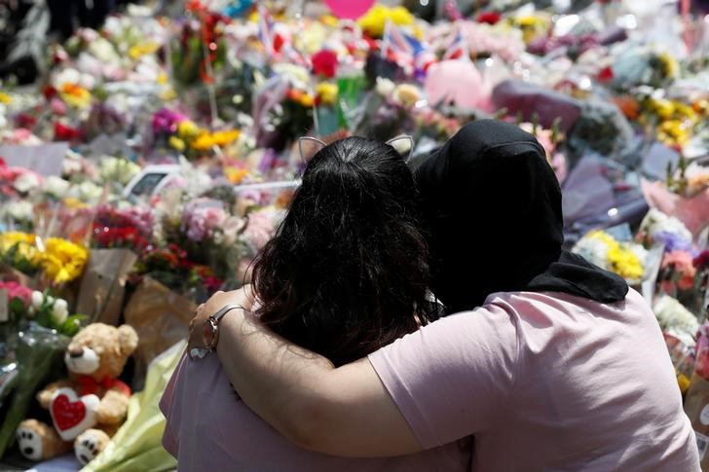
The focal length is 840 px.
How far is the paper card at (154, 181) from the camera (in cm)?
363.1
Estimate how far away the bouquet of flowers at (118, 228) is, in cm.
312.7
